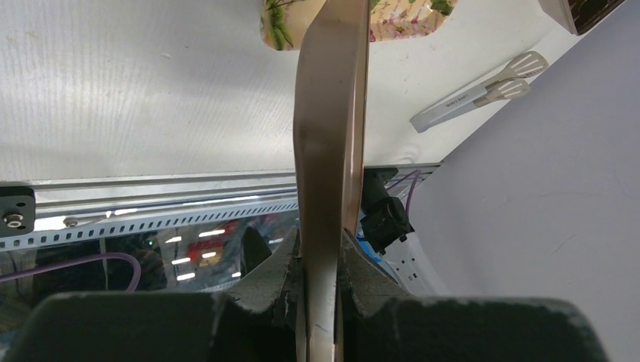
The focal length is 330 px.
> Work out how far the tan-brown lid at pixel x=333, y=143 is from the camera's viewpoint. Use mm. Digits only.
81
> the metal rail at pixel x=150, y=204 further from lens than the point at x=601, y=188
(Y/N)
N
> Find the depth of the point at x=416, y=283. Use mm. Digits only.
568
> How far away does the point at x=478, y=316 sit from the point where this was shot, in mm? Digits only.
31
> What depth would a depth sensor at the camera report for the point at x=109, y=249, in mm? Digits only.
431
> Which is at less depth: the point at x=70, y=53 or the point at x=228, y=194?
point at x=70, y=53
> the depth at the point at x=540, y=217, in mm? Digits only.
728
